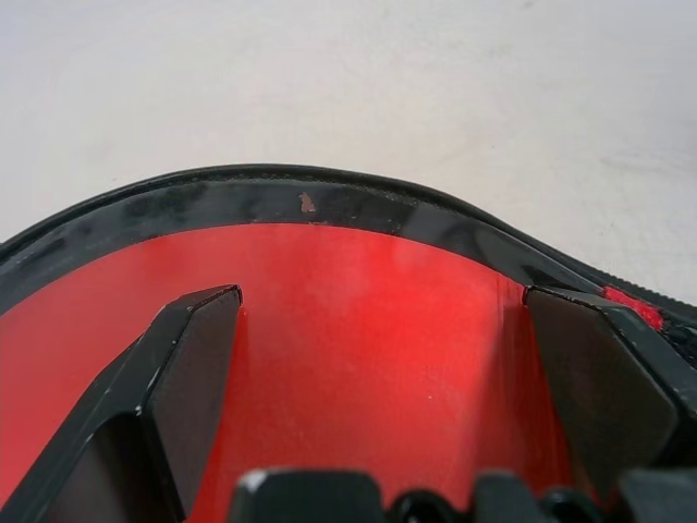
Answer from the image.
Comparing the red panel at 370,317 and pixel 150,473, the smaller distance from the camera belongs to pixel 150,473.
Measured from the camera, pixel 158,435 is 61 mm away.
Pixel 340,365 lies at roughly 101 mm from the camera.
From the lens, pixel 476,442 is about 90 mm away.
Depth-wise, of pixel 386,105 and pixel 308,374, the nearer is pixel 308,374.
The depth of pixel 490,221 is 115 mm.
